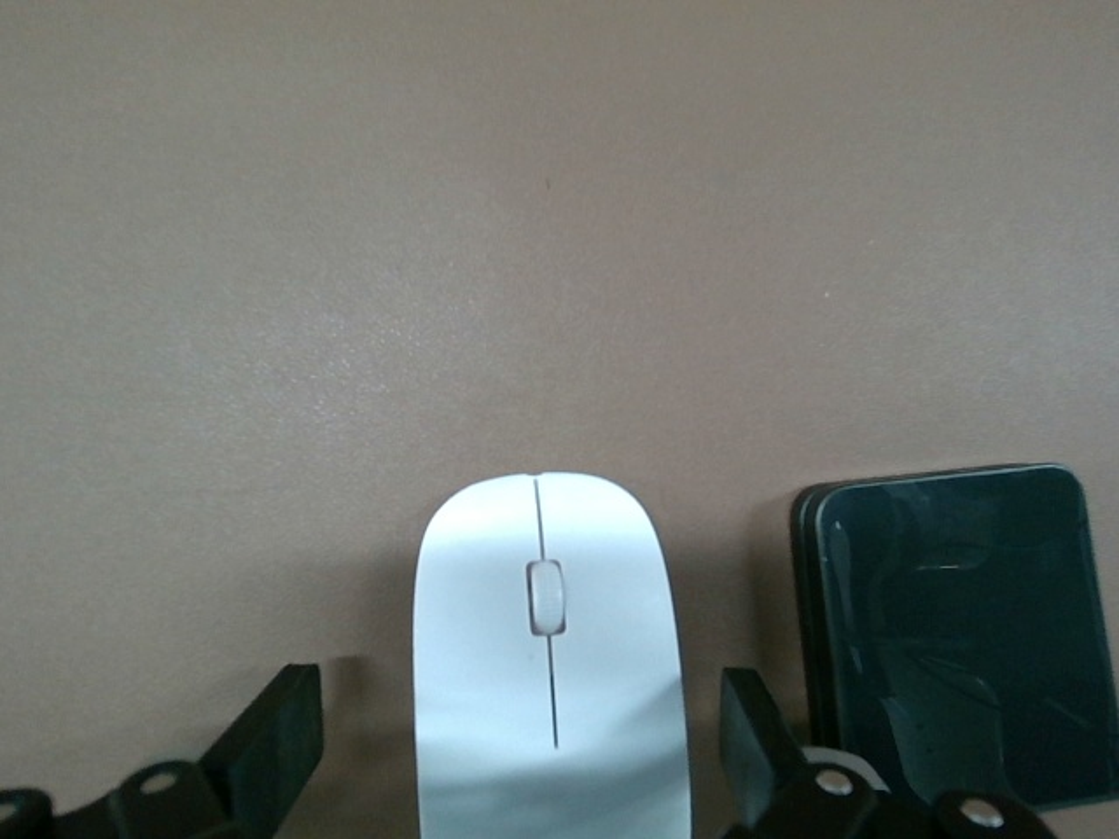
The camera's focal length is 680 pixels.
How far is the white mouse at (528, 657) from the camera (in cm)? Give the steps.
Actual size ≈ 5.7 cm
Endpoints: (415, 660), (677, 655)
Apparent size = √((677 − 415)² + (660 − 655)²) = 262 px
Depth = focal length × actual size / apparent size = 680 × 5.7 / 262 = 14.8 cm
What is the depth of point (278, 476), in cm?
16.2
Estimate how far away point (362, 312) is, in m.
0.17
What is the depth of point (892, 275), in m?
0.18
